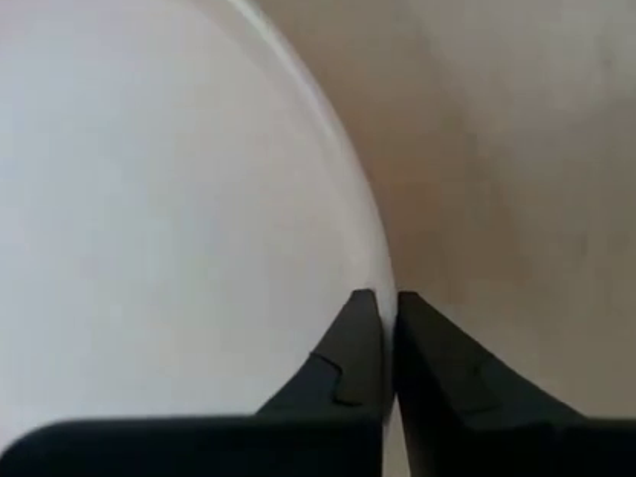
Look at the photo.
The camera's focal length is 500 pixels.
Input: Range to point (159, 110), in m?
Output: Roughly 0.126 metres from the viewpoint.
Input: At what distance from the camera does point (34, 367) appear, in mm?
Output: Roughly 152 millimetres from the viewpoint.
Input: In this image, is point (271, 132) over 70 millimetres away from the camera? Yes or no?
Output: yes
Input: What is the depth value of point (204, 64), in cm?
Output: About 12.1 centimetres from the camera.
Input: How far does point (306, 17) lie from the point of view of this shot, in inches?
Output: Roughly 5.1 inches from the viewpoint.
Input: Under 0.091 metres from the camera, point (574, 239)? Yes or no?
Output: no
